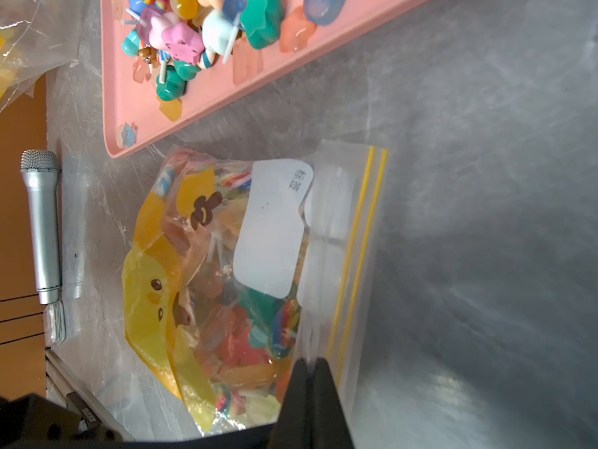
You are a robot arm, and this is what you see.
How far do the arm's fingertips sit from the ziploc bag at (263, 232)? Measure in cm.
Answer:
approximately 6.0 cm
